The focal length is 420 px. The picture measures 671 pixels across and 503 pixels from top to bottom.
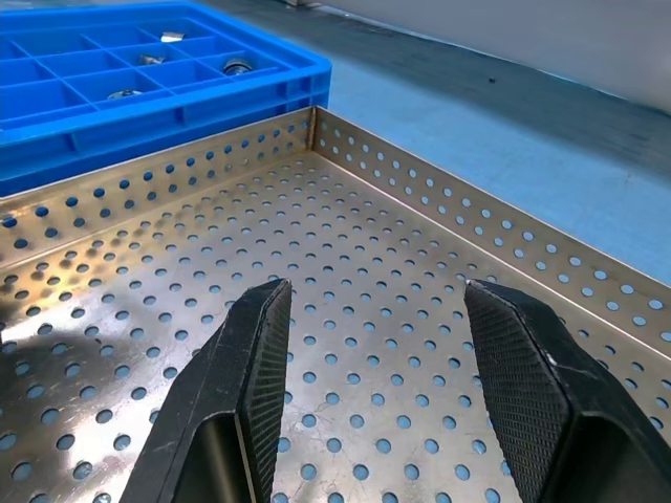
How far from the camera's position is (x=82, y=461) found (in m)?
0.154

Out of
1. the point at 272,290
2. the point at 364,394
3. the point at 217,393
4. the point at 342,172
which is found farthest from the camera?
the point at 342,172

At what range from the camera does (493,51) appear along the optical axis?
0.623 meters

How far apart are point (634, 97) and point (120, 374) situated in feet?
2.213

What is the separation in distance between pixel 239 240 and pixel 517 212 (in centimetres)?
17.6

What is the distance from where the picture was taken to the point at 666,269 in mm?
284

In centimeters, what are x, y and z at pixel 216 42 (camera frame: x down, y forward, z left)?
(-22.2, 42.1, 11.9)

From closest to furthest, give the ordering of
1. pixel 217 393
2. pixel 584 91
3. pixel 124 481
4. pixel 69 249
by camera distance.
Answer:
pixel 217 393, pixel 124 481, pixel 69 249, pixel 584 91

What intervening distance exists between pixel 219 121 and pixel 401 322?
0.182 m

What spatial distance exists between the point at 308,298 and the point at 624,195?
31.0 cm

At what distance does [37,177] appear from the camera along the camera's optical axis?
22.2cm

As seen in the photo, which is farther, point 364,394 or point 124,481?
point 364,394

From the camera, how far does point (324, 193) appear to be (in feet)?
1.009

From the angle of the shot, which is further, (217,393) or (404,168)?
(404,168)

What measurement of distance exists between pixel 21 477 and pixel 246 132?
0.225 meters

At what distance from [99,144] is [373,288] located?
0.179 m

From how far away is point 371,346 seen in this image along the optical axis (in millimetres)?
208

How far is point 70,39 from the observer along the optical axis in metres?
0.371

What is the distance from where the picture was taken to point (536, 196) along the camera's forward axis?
1.109 feet

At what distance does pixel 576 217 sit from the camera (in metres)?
0.322

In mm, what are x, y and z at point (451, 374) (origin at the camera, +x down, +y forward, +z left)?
(59, 202, -60)

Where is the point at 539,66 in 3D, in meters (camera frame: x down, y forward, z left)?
(-0.279, 0.596, -0.308)

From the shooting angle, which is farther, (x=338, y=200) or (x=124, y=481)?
(x=338, y=200)
